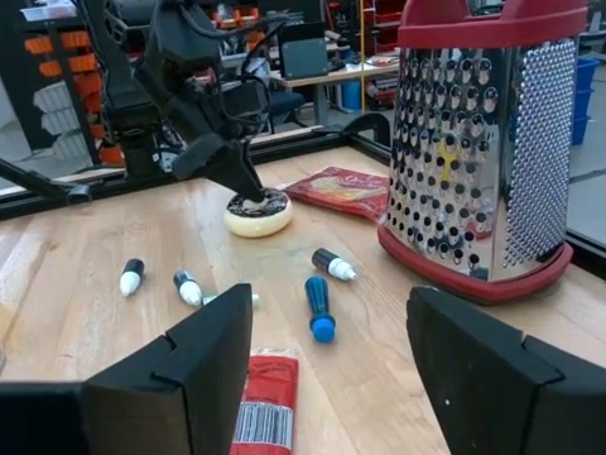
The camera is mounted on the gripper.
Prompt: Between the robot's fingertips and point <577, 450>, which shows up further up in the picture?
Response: the robot's fingertips

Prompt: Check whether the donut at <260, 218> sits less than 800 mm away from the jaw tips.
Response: yes

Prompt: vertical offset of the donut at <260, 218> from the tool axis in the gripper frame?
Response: down 98 mm

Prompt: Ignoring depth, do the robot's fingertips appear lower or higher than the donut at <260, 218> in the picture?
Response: lower

